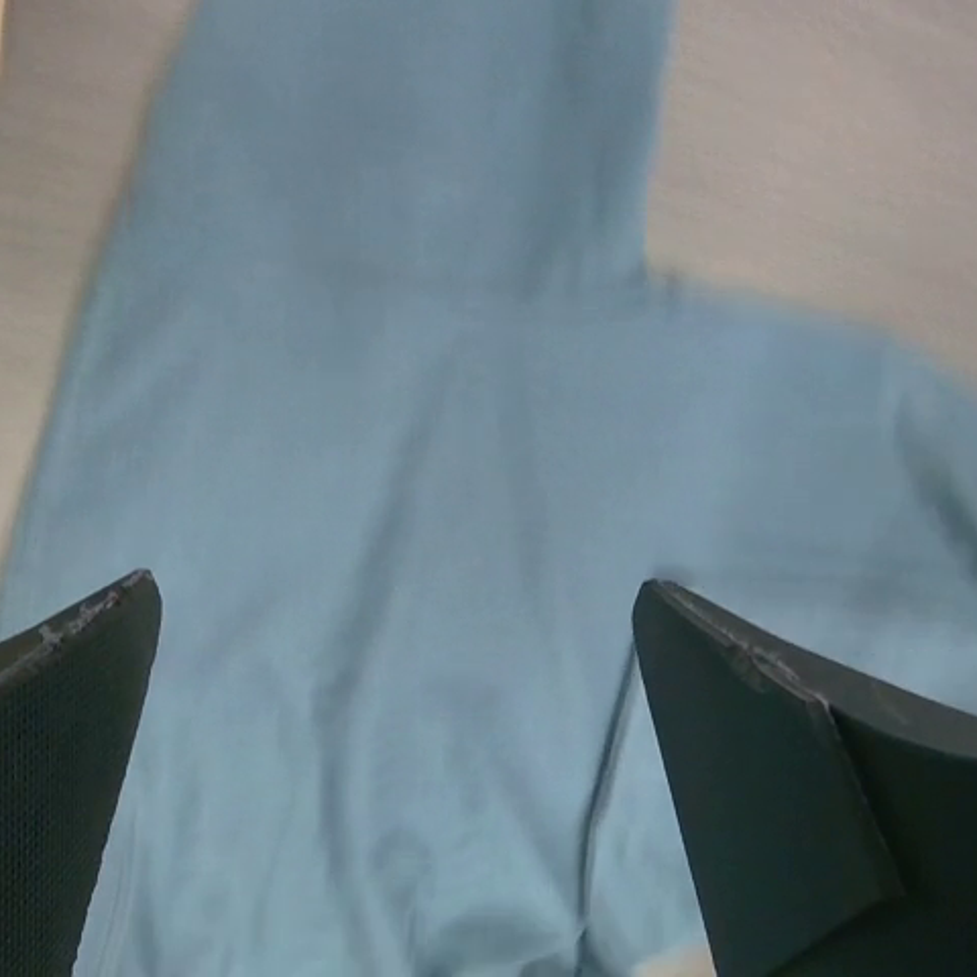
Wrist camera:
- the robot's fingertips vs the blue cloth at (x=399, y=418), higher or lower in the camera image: lower
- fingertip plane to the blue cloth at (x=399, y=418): 6 inches
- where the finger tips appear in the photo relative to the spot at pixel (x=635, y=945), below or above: above
